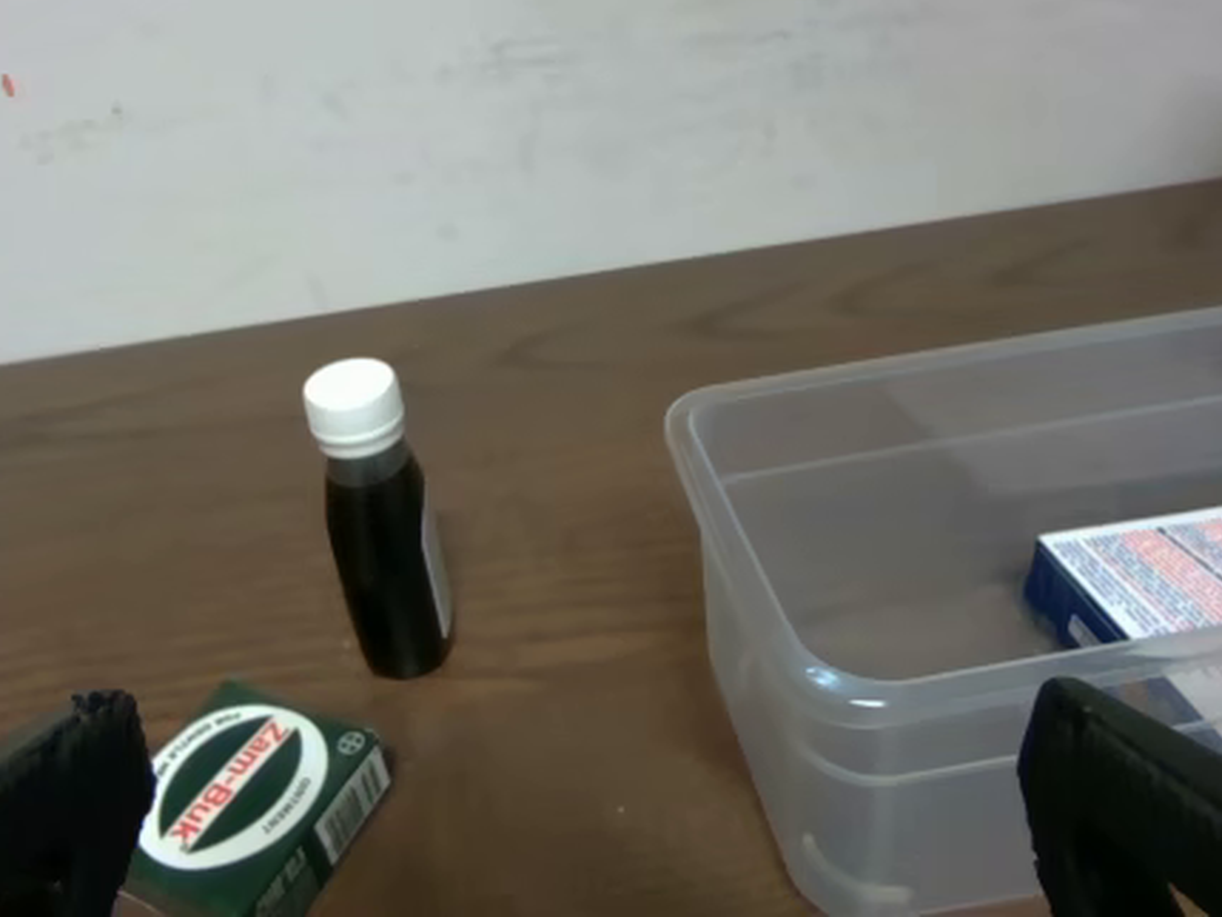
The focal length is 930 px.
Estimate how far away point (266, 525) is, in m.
0.43
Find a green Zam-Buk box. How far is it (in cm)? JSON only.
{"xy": [274, 778], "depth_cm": 27.9}
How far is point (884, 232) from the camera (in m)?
0.65
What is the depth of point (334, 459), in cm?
30.3
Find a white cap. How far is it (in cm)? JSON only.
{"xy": [348, 391], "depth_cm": 29.8}
